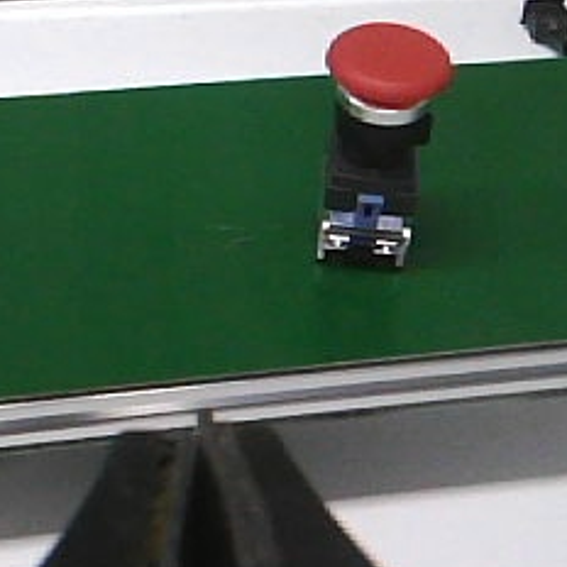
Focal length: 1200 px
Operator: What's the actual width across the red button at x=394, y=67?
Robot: Somewhere near 3.7 centimeters.
